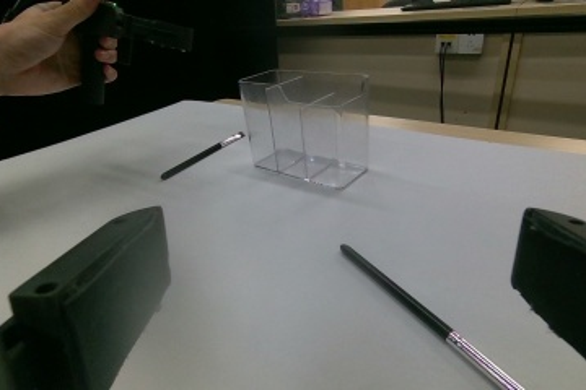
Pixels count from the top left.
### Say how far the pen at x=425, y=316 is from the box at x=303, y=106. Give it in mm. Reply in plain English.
The 3D distance between the pen at x=425, y=316 and the box at x=303, y=106 comes to 210mm.

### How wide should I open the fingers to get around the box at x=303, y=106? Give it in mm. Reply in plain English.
The box at x=303, y=106 has a width of 132mm.

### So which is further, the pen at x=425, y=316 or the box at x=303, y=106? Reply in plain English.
Between the pen at x=425, y=316 and the box at x=303, y=106, the more distant from the lens is the box.

